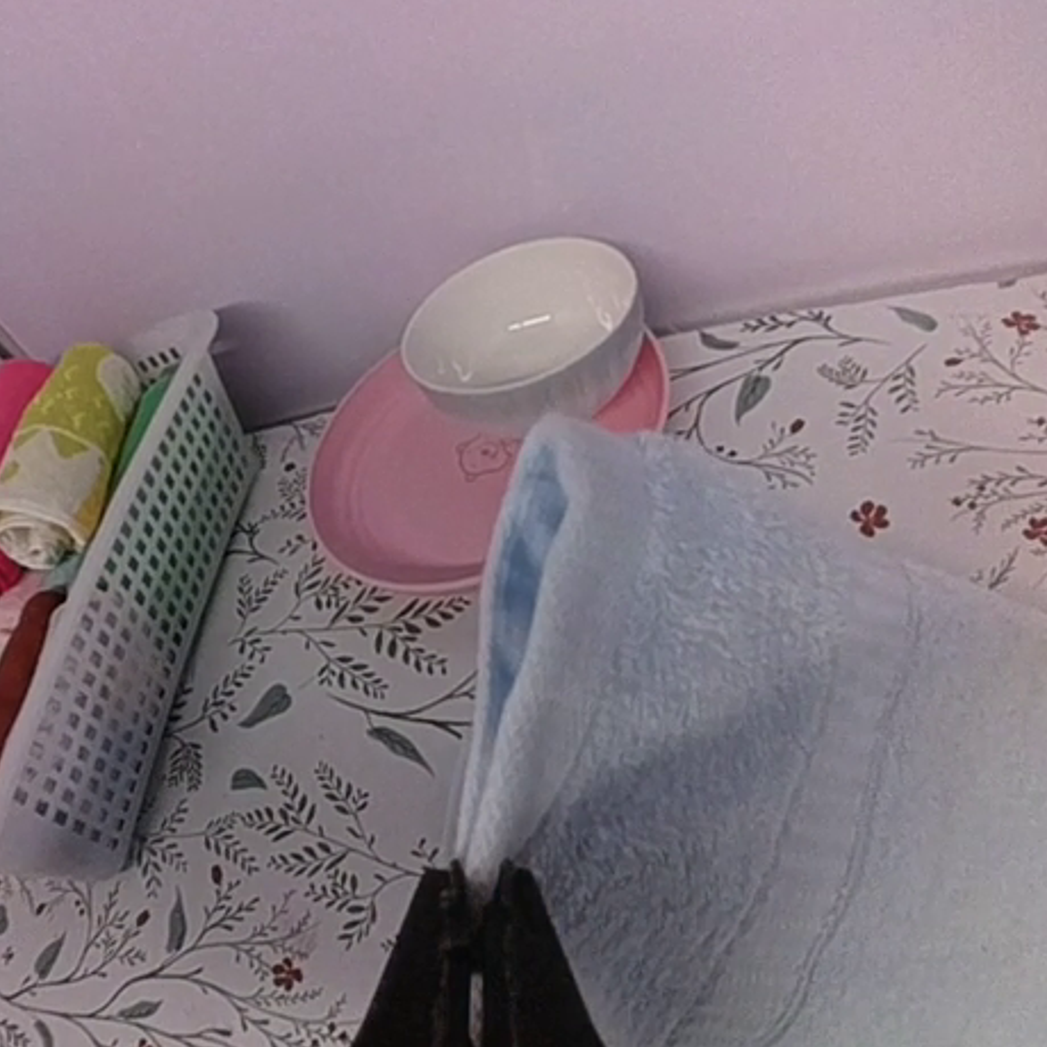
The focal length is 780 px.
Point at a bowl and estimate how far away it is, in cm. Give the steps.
Location: (526, 333)
Edges: (402, 357), (642, 314)
Apparent size = √((642 − 402)² + (357 − 314)²) = 244 px
Real size ≈ 11.7 cm
Depth = focal length × real size ÷ apparent size = 780 × 11.7 ÷ 244 = 37.4 cm
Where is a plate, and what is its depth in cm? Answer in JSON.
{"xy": [369, 485], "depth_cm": 42.4}
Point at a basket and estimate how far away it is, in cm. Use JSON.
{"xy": [119, 656], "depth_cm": 33.6}
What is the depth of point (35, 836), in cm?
27.2
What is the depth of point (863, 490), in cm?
30.2
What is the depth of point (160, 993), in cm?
28.4
